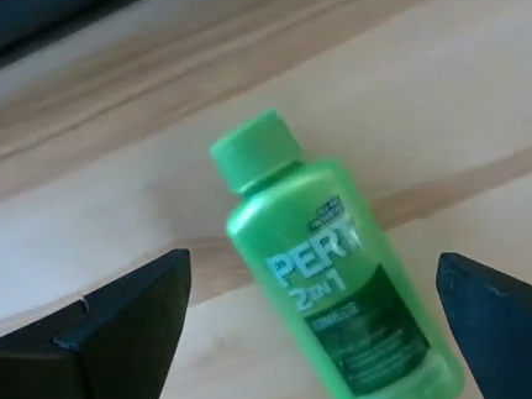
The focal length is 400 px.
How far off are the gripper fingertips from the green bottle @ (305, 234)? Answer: 1.5 centimetres
